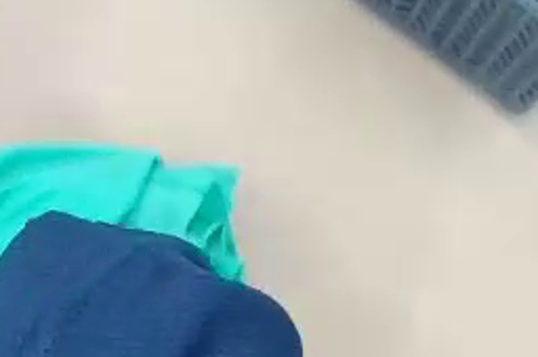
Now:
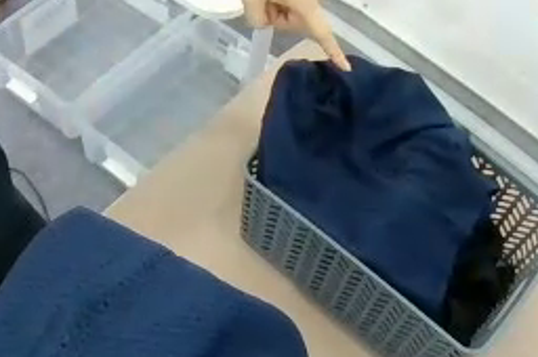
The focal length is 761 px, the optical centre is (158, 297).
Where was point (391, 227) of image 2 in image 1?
out of view
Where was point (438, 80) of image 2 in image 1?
out of view
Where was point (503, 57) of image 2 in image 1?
out of view
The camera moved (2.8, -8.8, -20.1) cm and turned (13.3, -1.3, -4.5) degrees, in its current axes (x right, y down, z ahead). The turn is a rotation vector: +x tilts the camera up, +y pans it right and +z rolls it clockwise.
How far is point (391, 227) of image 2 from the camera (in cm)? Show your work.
In image 1: out of view, so can't triangulate
Depth by eye ≈ 71.6 cm
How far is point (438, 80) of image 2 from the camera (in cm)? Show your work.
In image 1: out of view, so can't triangulate
Depth by eye ≈ 206.3 cm
